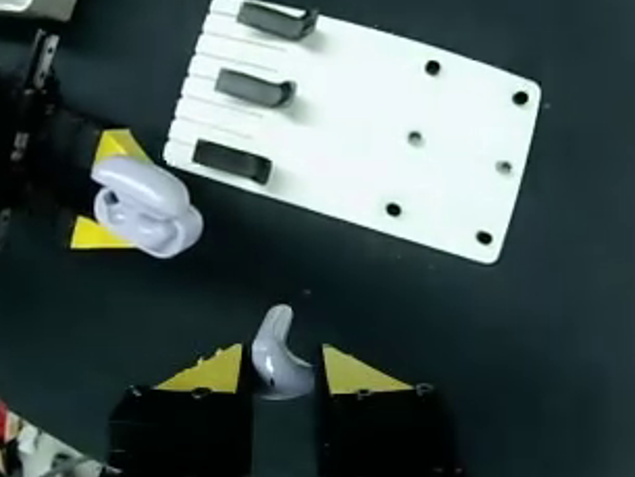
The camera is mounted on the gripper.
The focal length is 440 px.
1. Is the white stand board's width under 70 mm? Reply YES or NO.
NO
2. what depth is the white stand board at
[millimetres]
344 mm.
